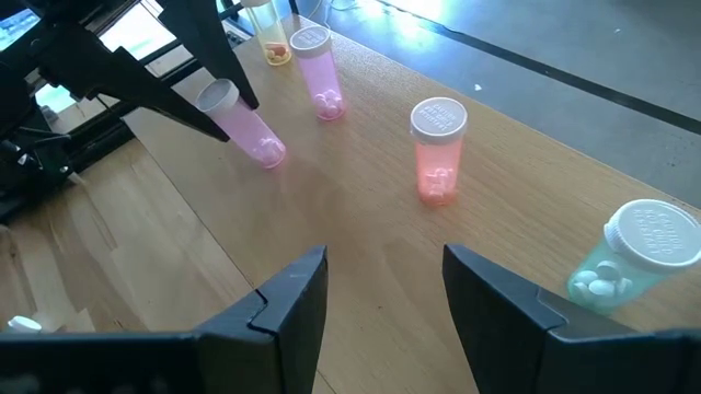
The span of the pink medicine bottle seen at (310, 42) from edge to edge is 2.1 cm.
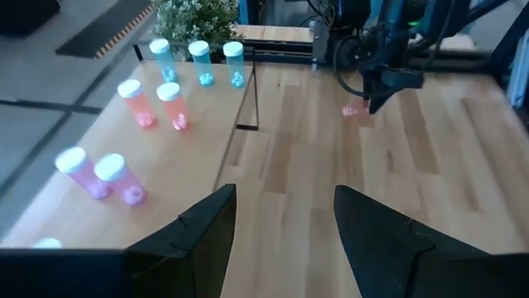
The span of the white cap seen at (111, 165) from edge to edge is 2.9 cm.
